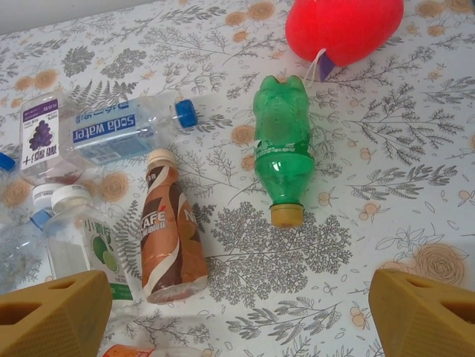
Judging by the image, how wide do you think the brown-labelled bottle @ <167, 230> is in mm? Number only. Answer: 54
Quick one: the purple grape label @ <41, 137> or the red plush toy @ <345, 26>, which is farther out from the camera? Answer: purple grape label
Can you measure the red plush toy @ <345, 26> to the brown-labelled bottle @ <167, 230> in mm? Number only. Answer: 268
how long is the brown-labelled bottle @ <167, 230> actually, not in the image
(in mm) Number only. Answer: 163
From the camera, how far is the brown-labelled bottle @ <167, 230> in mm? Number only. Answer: 270
